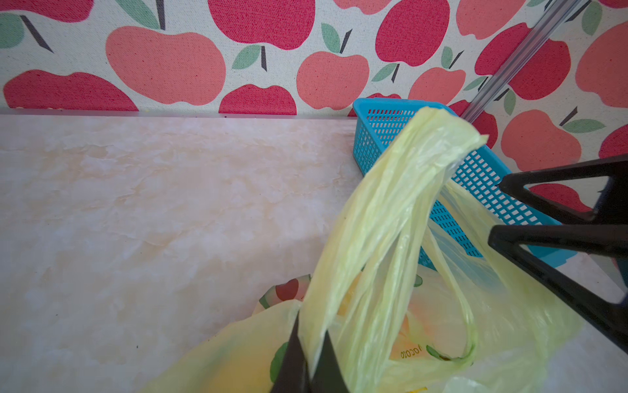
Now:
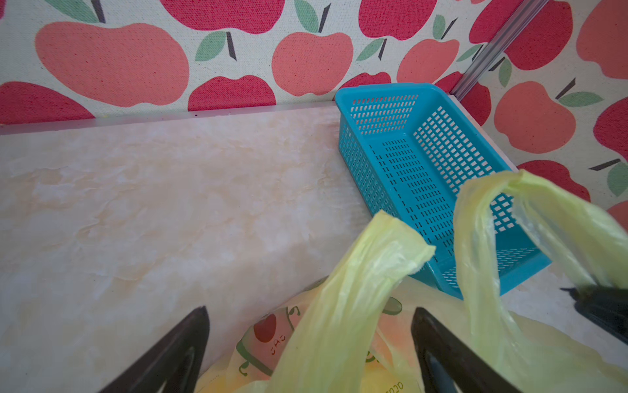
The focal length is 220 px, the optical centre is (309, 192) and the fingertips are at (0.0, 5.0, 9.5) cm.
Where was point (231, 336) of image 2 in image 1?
[247, 306]
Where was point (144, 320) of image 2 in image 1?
[166, 282]
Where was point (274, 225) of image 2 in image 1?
[291, 213]
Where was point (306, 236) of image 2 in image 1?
[321, 227]
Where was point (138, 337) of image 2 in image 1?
[160, 297]
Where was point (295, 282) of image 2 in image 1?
[309, 265]
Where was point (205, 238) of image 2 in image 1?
[227, 218]
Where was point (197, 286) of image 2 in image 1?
[217, 258]
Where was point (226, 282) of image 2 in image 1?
[244, 259]
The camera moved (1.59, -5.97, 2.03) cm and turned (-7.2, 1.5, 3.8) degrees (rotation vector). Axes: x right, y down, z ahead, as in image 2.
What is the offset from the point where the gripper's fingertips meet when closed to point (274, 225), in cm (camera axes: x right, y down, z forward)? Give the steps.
Same point in image 1: (291, 213)
Lens distortion: small
With the camera's turn undone = (291, 213) rotated by (7.2, -1.5, -3.8) degrees = (286, 187)
Parallax in y = 187 - 225 = -38 px
Pixels from centre = 187 - 192 = -5 px
Depth = (focal length * move down - pixels from centre * move ahead) / parallax = (220 * (-5.97) - (-5) * 2.03) / (-38) = (-1313.4 - (-10.15)) / (-38) = -1303.25 / (-38) = 34.3 cm
Right of the camera: about -5.4 cm
Down from the camera: about 4.7 cm
From the fingertips = (right, down, depth) - fingertips = (-5.4, 4.7, 34.3) - (0.0, 5.0, 9.5) = (-5.4, -0.3, 24.8) cm
Is that point where the fingertips would close? no
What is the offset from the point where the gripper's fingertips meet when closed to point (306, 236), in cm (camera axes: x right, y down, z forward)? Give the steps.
Same point in image 1: (321, 227)
Lens distortion: small
With the camera's turn undone = (321, 227) rotated by (7.2, -1.5, -3.8) degrees = (316, 198)
Parallax in y = 198 - 236 = -38 px
Pixels from centre = 198 - 192 = 6 px
Depth = (focal length * move down - pixels from centre * move ahead) / parallax = (220 * (-5.97) - 6 * 2.03) / (-38) = (-1313.4 - 12.18) / (-38) = -1325.58 / (-38) = 34.9 cm
Right of the camera: about -0.5 cm
Down from the camera: about 6.5 cm
From the fingertips = (right, down, depth) - fingertips = (-0.5, 6.5, 34.9) - (0.0, 5.0, 9.5) = (-0.5, 1.5, 25.4) cm
Is that point where the fingertips would close? no
